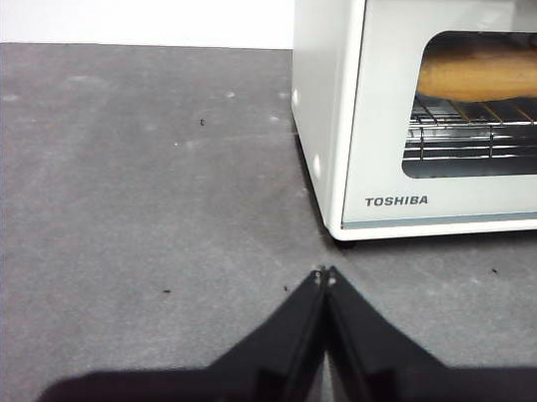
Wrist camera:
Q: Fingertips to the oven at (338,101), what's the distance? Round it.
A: 14 cm
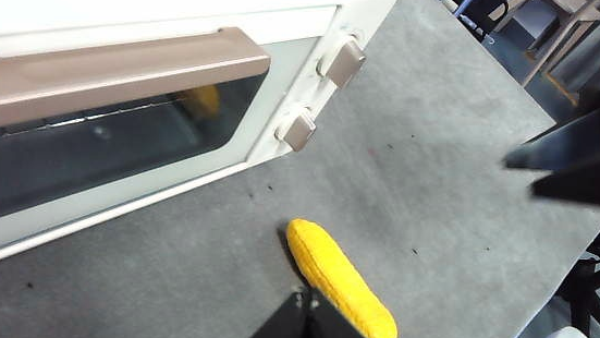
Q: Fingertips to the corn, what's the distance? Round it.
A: 28 cm
